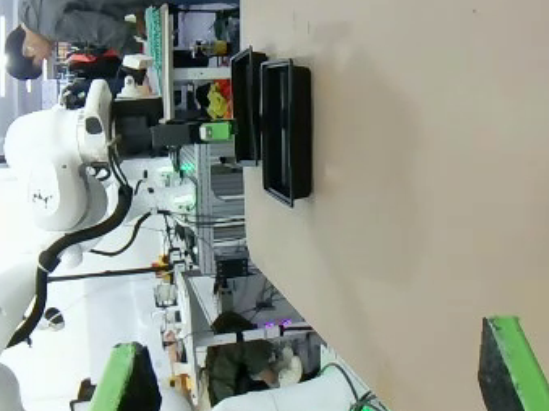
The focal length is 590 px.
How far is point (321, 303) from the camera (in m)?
0.749
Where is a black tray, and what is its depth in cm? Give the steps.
Pixel: (284, 80)
Edge pixels: (286, 60), (286, 203)
Size in the image = 203 - 60 = 143 px
Actual size: about 19.3 cm
Depth = focal length * actual size / size in the image = 590 * 19.3 / 143 = 79.6 cm
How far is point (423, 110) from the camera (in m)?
0.488
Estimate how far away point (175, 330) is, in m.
2.539
